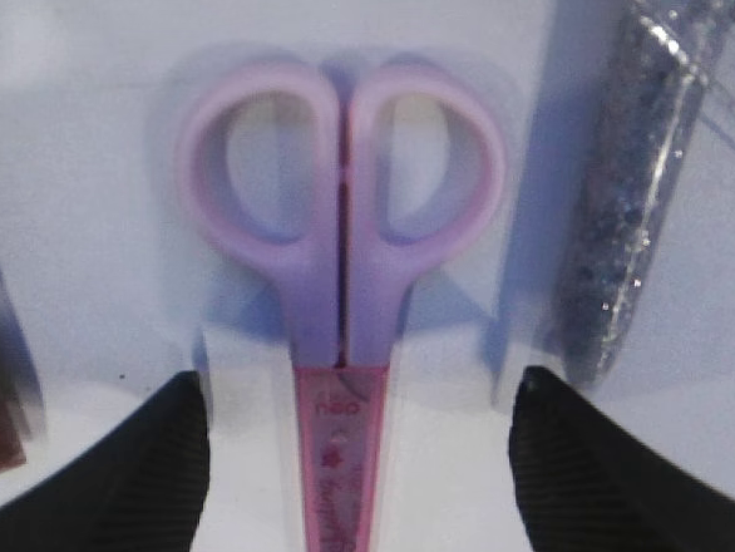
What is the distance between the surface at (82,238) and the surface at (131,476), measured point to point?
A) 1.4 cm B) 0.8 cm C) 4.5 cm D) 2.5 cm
C
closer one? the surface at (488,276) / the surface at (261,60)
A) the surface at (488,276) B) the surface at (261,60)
B
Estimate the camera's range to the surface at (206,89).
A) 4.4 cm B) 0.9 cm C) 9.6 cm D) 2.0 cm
C
